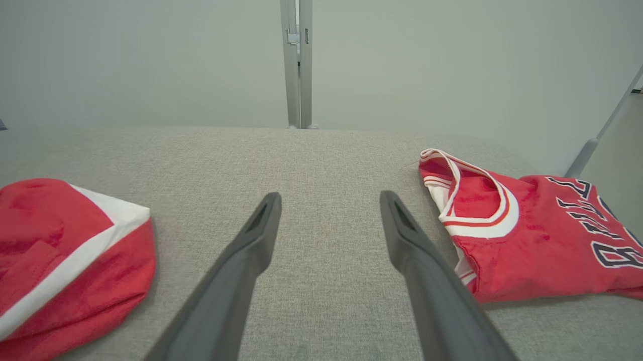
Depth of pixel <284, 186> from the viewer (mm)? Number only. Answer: 293
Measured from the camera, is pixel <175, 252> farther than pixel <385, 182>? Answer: No
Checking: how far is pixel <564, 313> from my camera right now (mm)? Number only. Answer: 183
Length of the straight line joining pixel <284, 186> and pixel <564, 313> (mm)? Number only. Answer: 277
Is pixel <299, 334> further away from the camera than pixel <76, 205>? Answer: No
